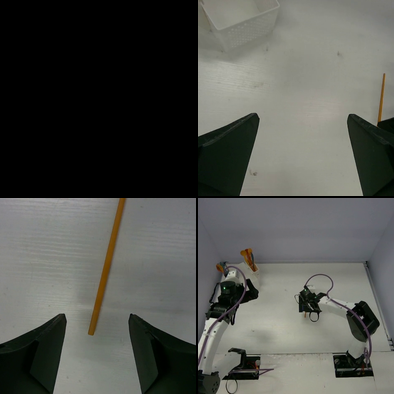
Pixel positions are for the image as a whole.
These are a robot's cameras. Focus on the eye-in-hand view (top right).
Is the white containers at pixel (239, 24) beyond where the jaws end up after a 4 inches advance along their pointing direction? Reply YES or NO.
YES
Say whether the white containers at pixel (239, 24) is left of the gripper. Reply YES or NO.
YES
